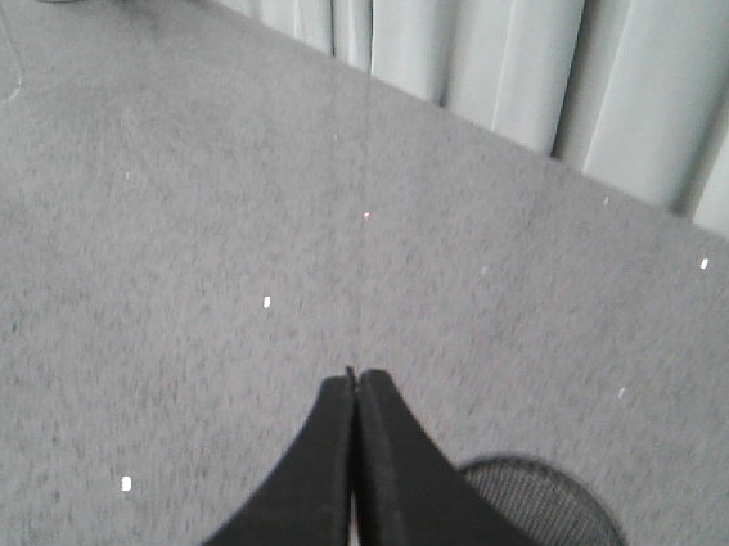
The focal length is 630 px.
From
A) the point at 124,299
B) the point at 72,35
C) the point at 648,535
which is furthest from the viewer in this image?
the point at 72,35

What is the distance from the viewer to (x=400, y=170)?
0.65 meters

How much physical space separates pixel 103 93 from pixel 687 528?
715 millimetres

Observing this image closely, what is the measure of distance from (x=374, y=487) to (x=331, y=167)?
58.2 cm

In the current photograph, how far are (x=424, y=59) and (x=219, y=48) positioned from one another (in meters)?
0.29

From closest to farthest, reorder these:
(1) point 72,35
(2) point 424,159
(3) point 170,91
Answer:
1. (2) point 424,159
2. (3) point 170,91
3. (1) point 72,35

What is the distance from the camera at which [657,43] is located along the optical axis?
53.3 cm

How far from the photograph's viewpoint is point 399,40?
0.74 metres

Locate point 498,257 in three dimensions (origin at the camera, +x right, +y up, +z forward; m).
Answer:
(0.118, 0.014, 0.555)

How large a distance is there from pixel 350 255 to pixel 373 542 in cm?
47.0

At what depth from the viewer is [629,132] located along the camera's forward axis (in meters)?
0.60

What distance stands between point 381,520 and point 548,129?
650 millimetres

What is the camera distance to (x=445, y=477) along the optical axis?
0.08 metres

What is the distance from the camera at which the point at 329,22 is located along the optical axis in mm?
816

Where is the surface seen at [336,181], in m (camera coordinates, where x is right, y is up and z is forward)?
(-0.028, 0.092, 0.629)

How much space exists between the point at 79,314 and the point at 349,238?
231 millimetres

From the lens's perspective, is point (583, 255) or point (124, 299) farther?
point (583, 255)

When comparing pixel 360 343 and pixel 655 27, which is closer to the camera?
pixel 360 343

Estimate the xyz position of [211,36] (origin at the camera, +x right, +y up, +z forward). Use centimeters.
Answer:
(-21.1, 32.7, 86.0)

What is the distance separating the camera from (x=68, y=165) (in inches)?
25.07

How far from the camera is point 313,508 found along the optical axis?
0.07m

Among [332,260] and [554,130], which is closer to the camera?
[332,260]

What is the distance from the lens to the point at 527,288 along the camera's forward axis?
529 millimetres
